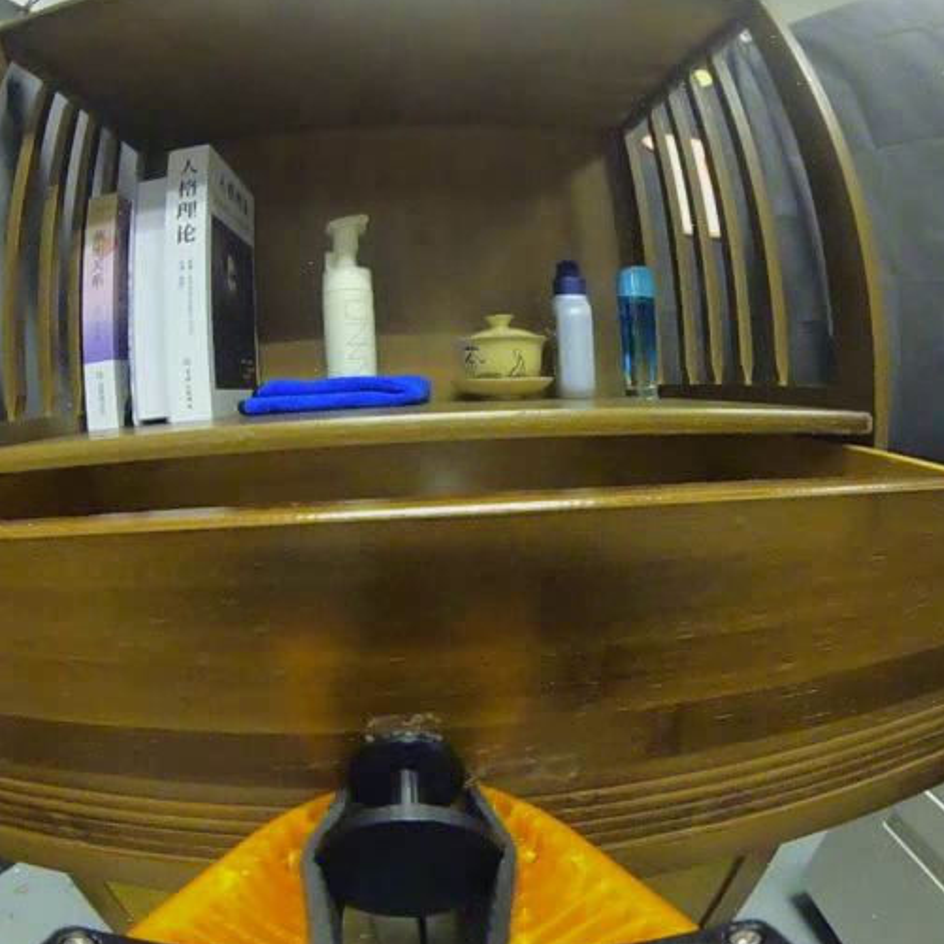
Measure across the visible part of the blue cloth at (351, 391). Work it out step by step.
Physical size ~ 14.1 cm
Opposite edges: (245, 399), (429, 386)
Apparent size = sqrt((429 - 245)**2 + (399 - 386)**2) = 184 px
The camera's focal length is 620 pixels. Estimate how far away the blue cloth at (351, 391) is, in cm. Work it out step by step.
Depth = focal length * physical size / apparent size = 620 * 14.1 / 184 = 47.5 cm
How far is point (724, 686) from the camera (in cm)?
13.9
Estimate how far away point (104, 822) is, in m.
0.15
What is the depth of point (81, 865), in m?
0.15
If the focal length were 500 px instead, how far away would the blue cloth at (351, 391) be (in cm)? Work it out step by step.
Depth = focal length * physical size / apparent size = 500 * 14.1 / 184 = 38.3 cm
